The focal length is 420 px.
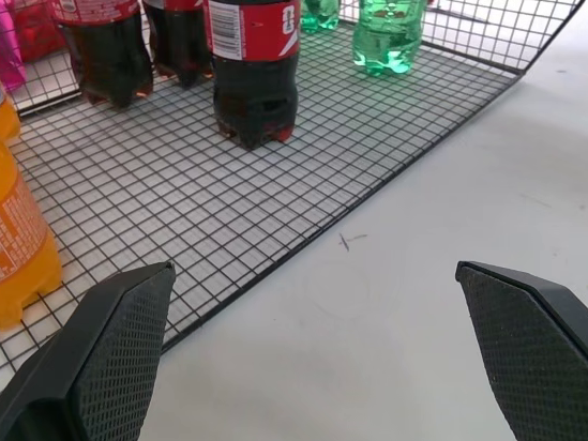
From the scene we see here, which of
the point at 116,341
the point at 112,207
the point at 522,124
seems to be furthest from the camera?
the point at 522,124

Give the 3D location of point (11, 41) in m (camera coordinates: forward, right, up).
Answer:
(0.353, -0.242, 0.154)

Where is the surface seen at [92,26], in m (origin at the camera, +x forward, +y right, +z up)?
(0.292, -0.141, 0.137)

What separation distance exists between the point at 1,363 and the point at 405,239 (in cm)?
21.5

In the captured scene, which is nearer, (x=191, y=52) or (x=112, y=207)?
(x=112, y=207)

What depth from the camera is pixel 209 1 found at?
0.249m

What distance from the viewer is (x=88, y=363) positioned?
6.0 cm

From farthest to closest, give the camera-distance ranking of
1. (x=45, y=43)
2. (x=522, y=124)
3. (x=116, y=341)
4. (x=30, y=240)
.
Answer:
(x=45, y=43), (x=522, y=124), (x=30, y=240), (x=116, y=341)

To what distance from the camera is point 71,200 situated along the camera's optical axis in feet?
0.872

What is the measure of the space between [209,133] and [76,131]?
10.6 cm

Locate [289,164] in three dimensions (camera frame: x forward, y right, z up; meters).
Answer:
(0.299, -0.003, 0.039)

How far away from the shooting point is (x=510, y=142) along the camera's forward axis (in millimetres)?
322

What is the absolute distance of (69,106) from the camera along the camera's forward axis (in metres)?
0.354

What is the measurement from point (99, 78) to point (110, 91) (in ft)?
0.040

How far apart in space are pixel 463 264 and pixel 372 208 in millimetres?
163

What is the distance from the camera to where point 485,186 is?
0.931ft

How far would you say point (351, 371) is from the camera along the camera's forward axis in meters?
0.186

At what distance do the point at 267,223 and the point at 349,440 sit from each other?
13.1 centimetres

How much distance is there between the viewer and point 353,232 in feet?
0.819

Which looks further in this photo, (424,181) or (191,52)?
(191,52)

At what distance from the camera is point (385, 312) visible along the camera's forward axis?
0.210 metres

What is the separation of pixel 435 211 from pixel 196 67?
0.235 m
